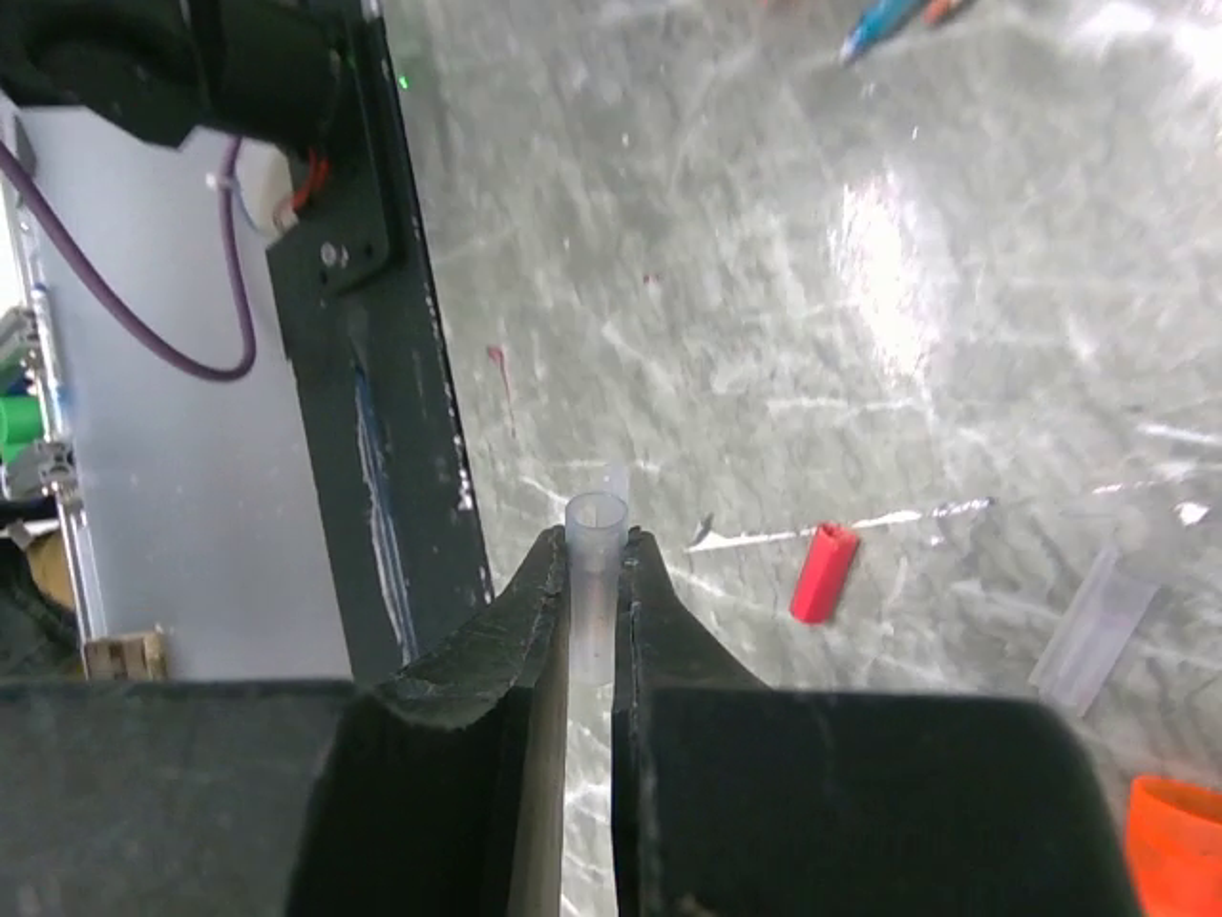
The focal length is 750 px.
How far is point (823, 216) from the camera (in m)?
0.23
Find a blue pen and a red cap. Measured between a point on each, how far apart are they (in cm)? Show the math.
Blue pen: at (867, 37), depth ≈ 21.2 cm
Red cap: at (816, 593), depth ≈ 23.2 cm
Difference in the image plane ≈ 16.2 cm
Depth difference = 23.2 − 21.2 = 2.0 cm
Straight-line distance = √(difference in the image plane² + depth difference²) = √(16.2² + 2.0²) = 16.3 cm
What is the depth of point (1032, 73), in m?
0.19
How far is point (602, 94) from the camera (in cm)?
27.7
